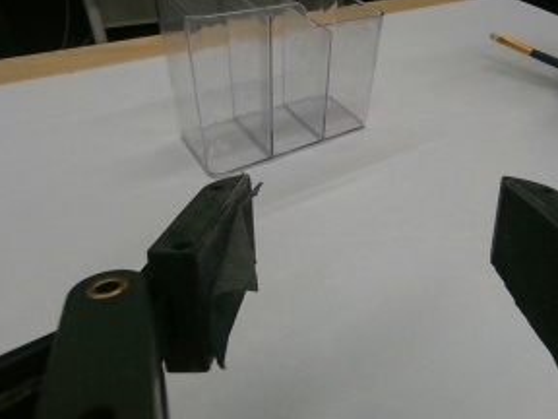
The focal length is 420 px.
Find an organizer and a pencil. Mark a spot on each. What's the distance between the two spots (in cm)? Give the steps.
Organizer: at (272, 35), depth: about 22.8 cm
Pencil: at (502, 39), depth: about 44.4 cm
Difference in the image plane: about 22.5 cm
Depth difference = 44.4 - 22.8 = 21.6 cm
Total distance = sqrt(difference in the image plane^2 + depth difference^2) = sqrt(22.5^2 + 21.6^2) = 31.2 cm
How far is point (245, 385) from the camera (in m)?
0.170
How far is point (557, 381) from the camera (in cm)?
18.4
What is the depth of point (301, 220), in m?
0.245
